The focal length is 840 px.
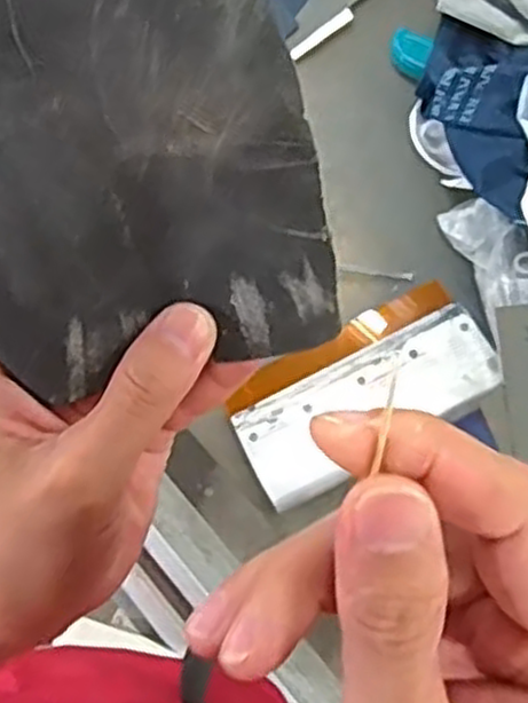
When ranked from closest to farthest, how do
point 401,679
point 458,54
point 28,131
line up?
point 401,679
point 28,131
point 458,54

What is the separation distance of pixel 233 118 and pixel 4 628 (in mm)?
167

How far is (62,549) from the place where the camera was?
9.52 inches

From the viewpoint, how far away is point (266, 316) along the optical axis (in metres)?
0.253

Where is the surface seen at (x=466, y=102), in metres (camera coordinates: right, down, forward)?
(0.189, -0.234, 0.773)

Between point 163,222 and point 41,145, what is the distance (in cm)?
4.1

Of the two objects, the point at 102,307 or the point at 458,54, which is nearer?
the point at 102,307

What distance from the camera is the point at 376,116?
0.845 metres

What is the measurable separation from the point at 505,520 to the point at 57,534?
0.125m

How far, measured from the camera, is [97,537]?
0.806 feet

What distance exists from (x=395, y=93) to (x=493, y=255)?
0.221 m

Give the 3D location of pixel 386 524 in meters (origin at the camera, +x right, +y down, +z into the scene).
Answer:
(0.025, 0.035, 0.178)

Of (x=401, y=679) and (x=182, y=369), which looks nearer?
(x=401, y=679)

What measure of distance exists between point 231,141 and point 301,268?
0.141 ft

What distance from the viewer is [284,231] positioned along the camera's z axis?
0.245 m

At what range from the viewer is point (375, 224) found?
0.821 metres

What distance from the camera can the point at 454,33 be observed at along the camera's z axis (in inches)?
33.18

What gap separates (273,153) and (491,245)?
54.6 centimetres

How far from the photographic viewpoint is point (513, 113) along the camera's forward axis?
75.2cm

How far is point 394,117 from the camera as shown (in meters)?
0.841

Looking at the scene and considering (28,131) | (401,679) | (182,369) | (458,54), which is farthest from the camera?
(458,54)

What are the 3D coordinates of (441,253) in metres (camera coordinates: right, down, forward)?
(0.167, -0.095, 0.796)
